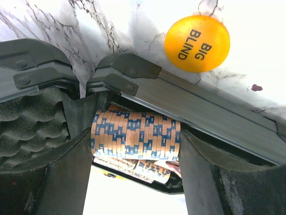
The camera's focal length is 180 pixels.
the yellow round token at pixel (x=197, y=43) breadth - 5 cm.
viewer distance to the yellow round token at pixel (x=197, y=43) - 13 cm.
